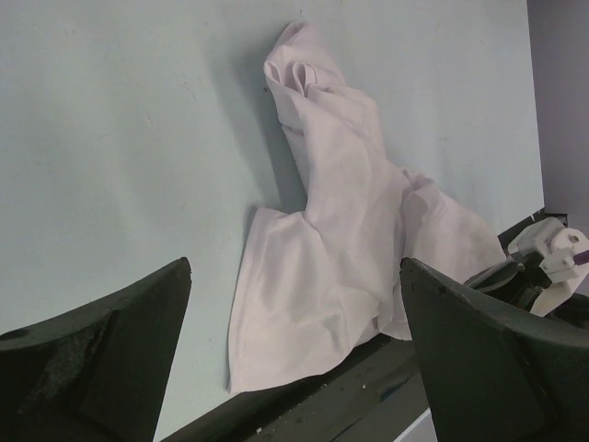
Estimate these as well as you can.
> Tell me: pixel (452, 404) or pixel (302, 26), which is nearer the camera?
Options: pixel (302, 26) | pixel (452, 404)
pixel (452, 404)
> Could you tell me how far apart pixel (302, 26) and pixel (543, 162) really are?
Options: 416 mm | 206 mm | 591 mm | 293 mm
591 mm
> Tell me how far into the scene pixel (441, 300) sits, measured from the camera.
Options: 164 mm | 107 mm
107 mm
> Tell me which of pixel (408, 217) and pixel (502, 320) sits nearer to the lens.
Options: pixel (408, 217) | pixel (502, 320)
pixel (502, 320)
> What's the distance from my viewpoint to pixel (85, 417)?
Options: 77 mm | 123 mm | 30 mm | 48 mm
77 mm
